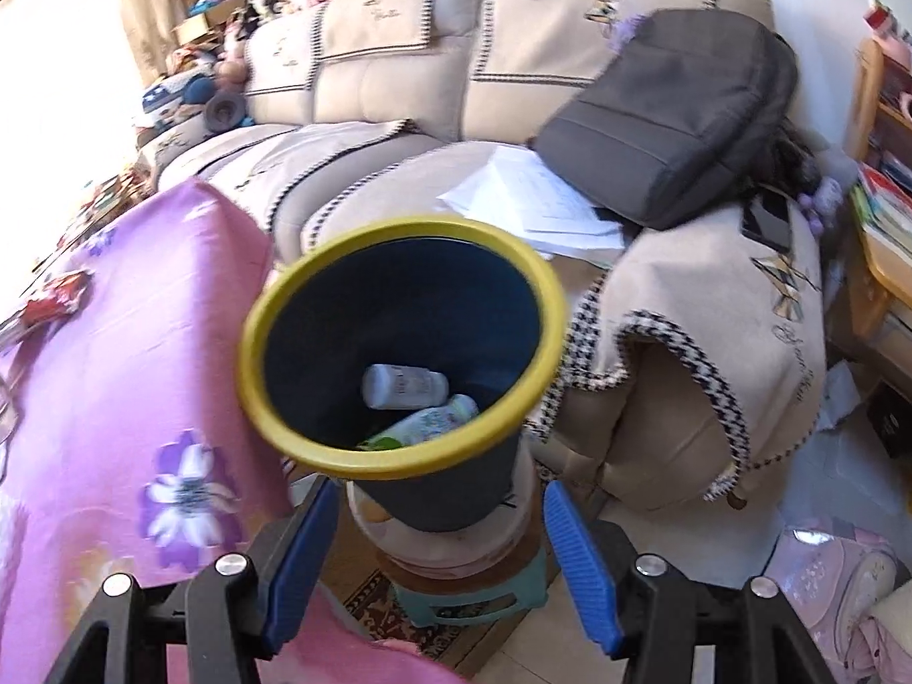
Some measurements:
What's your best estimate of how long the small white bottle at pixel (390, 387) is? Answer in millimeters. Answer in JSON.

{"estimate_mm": 92}

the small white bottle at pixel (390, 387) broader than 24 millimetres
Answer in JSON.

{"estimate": true}

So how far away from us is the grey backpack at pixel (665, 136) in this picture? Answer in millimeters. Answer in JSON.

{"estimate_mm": 397}

